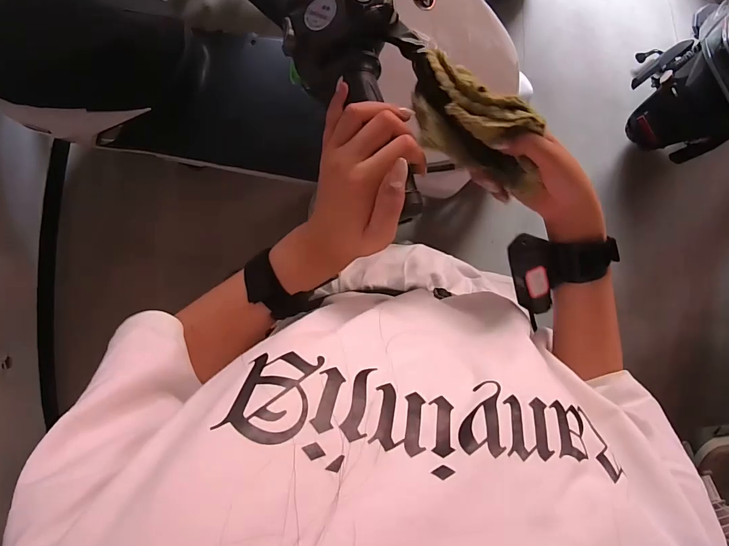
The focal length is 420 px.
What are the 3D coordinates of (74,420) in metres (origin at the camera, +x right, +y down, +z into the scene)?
(-0.172, 0.093, 0.195)

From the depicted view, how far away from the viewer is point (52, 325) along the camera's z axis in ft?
5.151

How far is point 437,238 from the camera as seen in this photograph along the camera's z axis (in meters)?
1.369

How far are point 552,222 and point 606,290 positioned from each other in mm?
83

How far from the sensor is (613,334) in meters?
0.337

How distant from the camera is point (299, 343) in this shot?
231 mm

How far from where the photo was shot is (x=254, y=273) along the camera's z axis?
1.119 ft

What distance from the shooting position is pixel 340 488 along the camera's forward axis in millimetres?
166

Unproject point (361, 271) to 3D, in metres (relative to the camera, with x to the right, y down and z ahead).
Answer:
(-0.003, -0.002, 0.451)

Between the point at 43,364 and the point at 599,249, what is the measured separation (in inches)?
85.13

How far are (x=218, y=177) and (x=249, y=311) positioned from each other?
1050 mm

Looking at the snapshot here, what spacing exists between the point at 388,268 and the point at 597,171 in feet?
4.161

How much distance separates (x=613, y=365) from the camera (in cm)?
33.8

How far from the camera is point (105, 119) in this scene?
3.258ft

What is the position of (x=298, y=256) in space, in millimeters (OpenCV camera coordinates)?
(-53, -13, 334)

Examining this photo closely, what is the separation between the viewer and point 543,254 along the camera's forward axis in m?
0.343

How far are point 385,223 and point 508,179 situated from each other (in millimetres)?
123

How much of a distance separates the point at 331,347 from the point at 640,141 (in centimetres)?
124.1
